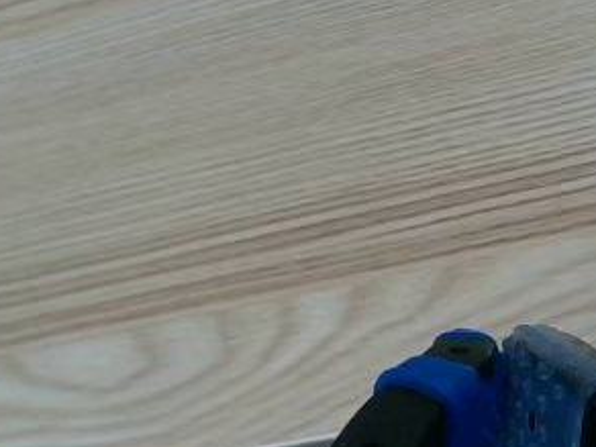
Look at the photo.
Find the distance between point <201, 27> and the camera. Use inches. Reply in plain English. It's 8.6 inches away.
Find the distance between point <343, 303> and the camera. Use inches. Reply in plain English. It's 7.4 inches away.
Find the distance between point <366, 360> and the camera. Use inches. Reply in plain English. It's 7.2 inches away.
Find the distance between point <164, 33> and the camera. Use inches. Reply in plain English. It's 8.8 inches away.
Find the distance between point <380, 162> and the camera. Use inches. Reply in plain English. It's 7.6 inches away.
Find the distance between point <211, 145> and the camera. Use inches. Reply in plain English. It's 8.3 inches away.
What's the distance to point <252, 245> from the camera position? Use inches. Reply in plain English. That's 7.9 inches.
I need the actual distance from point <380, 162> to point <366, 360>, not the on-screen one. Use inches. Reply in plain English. 1.9 inches
